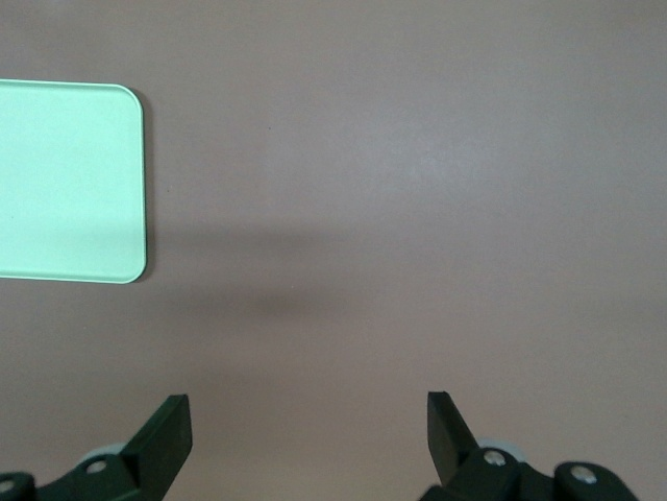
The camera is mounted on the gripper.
Prompt: How much distance separates the camera from the tray located at <69, 182>? Answer in a sentence.
Response: The depth is 54.8 centimetres.

Prompt: How much distance separates the camera from point <559, 101>? Answer in a sentence.
Response: The depth is 51.6 centimetres.

Prompt: How much distance separates the camera from point <150, 452>? Answer in a sentence.
Response: The depth is 11.7 centimetres.

Prompt: How much distance separates the camera from point <365, 205>? Answer in a sentence.
Response: The depth is 54.4 centimetres.

